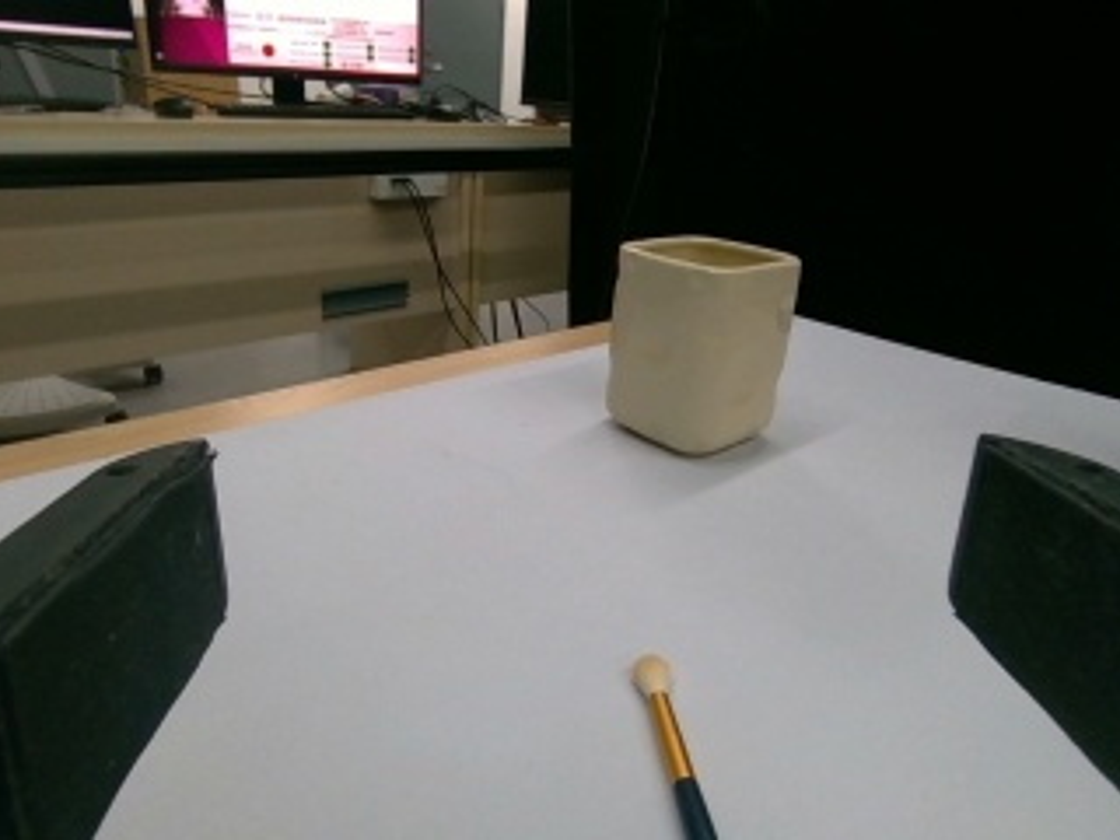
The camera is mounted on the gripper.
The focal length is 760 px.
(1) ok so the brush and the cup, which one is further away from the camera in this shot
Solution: The farther one is the cup.
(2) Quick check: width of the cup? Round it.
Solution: Around 10 centimeters, I'd say.
